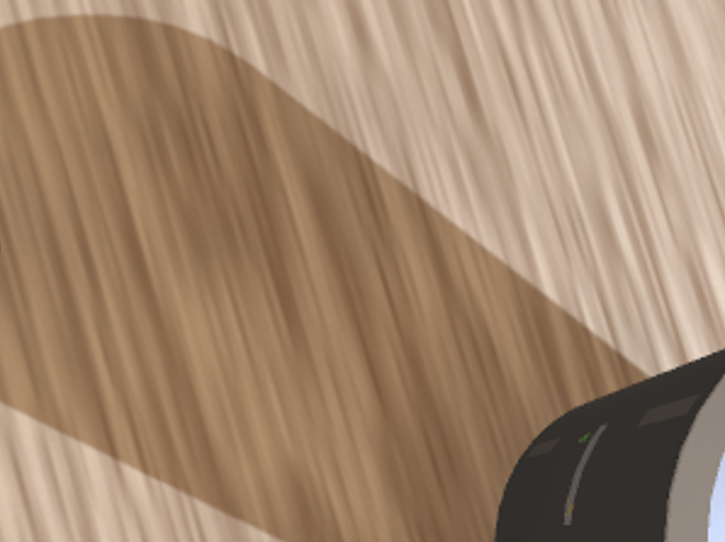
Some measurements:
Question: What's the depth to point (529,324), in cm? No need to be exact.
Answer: 25 cm

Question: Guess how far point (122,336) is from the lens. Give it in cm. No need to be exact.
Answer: 23 cm

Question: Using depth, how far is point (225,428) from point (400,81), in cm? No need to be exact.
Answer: 10 cm

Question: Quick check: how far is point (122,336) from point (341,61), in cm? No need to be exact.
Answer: 9 cm

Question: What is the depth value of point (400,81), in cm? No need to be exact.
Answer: 26 cm

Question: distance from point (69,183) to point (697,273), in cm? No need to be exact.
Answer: 15 cm

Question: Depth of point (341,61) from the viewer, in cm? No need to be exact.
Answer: 26 cm

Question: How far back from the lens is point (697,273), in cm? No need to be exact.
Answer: 25 cm

